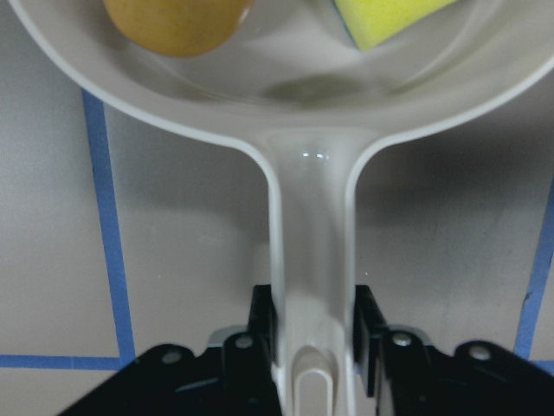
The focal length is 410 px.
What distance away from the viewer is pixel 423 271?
0.22 meters

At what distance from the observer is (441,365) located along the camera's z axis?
103 millimetres

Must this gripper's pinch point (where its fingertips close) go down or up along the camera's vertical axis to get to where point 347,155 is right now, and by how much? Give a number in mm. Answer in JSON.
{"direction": "up", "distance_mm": 57}

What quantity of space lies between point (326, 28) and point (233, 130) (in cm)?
6.9

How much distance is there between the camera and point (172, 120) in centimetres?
13.7

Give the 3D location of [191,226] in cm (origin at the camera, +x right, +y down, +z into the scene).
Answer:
(-4.9, 1.0, 21.6)

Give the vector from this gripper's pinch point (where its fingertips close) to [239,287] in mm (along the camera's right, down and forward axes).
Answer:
(-36, 6, 68)

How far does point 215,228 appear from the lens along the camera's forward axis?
216 millimetres

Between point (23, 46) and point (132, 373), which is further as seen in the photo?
point (23, 46)

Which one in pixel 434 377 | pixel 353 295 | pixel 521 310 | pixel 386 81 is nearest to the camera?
pixel 434 377

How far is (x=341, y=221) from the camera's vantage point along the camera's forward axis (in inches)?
6.07

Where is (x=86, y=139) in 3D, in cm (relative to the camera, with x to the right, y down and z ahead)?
(-9.8, -3.3, 20.2)

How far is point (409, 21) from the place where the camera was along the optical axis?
16.6 cm

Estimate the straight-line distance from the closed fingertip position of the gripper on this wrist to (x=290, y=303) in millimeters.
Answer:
9

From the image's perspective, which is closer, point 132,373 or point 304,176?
point 132,373

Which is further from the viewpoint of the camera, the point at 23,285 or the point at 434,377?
the point at 23,285

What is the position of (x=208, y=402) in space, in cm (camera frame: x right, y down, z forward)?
(-1.9, 4.8, 9.9)

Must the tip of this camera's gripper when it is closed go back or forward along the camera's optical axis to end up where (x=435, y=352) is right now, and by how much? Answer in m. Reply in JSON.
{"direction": "back", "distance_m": 0.048}

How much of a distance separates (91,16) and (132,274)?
0.430 feet

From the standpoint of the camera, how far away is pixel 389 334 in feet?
0.38

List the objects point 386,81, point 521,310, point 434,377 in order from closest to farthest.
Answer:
point 434,377 < point 386,81 < point 521,310

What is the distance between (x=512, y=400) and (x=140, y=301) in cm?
19.4

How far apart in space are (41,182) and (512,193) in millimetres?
245

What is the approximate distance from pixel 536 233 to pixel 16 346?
0.30m

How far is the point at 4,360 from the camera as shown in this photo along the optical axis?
0.24 metres

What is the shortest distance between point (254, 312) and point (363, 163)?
0.06m

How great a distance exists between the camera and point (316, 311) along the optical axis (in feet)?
0.54
